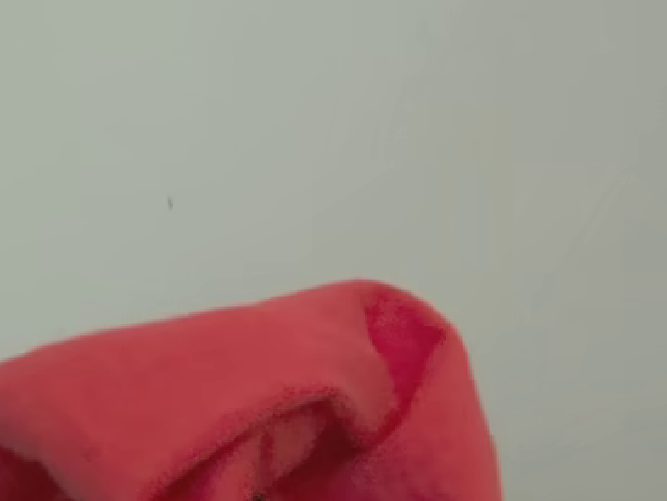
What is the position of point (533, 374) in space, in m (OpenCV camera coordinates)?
(0.152, 0.097, 0.662)

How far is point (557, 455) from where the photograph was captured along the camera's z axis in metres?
0.674

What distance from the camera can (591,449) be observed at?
2.225ft

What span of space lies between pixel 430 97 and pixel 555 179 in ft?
0.360

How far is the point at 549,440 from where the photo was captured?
67.1 cm

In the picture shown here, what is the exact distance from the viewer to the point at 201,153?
60.4cm

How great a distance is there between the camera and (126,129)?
59.4 cm

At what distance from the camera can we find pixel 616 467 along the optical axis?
683 millimetres

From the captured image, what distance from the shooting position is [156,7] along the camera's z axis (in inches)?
23.24

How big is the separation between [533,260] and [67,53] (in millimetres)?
369

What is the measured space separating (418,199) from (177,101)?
187 millimetres

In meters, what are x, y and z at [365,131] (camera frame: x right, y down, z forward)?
(0.019, -0.082, 0.620)

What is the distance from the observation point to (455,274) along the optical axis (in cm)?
64.2

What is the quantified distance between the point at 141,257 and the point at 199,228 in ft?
0.156

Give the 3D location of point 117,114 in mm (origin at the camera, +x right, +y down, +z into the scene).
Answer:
(-154, -97, 592)

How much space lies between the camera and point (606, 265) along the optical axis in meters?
0.659
